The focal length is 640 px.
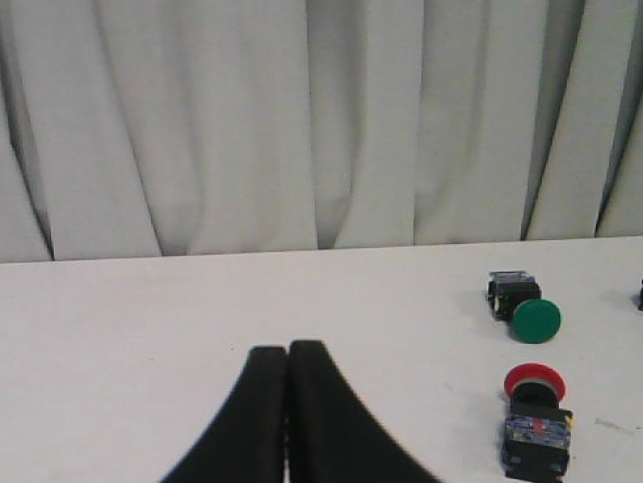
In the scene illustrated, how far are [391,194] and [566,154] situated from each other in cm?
17.7

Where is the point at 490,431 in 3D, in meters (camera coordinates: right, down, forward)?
(0.122, 0.137, 0.473)

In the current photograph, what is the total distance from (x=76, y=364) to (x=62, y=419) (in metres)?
0.078

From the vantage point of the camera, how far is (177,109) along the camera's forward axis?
0.643 metres

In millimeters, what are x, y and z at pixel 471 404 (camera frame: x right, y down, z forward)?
(116, 126, 504)

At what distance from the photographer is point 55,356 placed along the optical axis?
0.571 meters

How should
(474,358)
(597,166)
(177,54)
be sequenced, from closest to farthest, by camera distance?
(474,358) → (177,54) → (597,166)

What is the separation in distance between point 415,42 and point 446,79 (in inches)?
2.09

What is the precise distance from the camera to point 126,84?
0.633m

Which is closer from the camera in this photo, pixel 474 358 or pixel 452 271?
pixel 474 358

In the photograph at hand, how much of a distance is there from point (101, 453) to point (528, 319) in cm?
35.6

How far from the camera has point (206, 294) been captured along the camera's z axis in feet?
2.209

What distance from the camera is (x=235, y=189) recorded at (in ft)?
2.167

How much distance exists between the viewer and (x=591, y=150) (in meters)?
0.653

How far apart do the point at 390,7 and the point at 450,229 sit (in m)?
0.237

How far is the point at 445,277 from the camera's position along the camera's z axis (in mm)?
710

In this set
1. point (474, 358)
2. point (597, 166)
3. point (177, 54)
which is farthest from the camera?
point (597, 166)

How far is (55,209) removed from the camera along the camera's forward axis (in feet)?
2.274

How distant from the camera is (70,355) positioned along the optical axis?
0.573m

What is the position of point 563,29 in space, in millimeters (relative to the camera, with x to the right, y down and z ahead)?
(227, -199, 616)

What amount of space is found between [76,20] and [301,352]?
0.581 metres

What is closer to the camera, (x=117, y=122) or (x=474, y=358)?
(x=474, y=358)
